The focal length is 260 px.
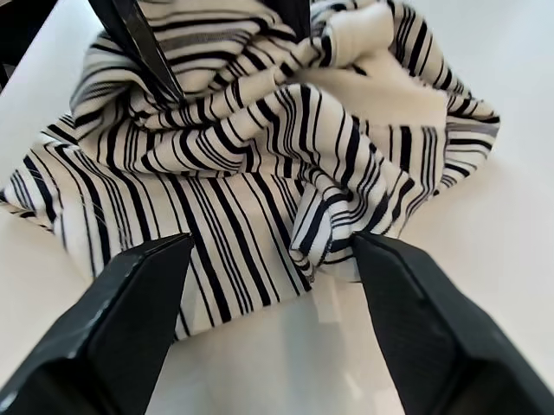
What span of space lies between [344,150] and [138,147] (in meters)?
0.10

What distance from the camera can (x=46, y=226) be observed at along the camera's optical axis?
139 mm

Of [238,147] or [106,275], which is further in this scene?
[238,147]

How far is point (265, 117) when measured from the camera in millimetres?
113

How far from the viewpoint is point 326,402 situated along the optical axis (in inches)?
4.14

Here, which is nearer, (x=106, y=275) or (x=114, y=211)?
(x=106, y=275)

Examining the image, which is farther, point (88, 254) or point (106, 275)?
point (88, 254)

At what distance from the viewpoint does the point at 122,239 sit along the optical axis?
13.1cm

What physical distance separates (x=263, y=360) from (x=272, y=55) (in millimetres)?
130

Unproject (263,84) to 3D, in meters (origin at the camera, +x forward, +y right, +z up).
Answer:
(0.111, -0.005, 0.059)

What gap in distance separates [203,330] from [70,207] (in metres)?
0.09

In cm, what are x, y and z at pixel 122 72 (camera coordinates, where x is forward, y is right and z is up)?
(11.4, -6.7, 6.6)

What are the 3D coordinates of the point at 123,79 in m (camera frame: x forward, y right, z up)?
(0.115, -0.067, 0.063)

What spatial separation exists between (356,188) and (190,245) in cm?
7.1

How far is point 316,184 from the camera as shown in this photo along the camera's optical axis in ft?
0.38

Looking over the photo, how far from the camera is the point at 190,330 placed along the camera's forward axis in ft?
0.39

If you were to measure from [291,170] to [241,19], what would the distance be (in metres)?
0.07

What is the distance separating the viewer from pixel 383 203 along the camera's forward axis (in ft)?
0.35

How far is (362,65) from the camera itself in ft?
0.37

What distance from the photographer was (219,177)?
13.6 cm
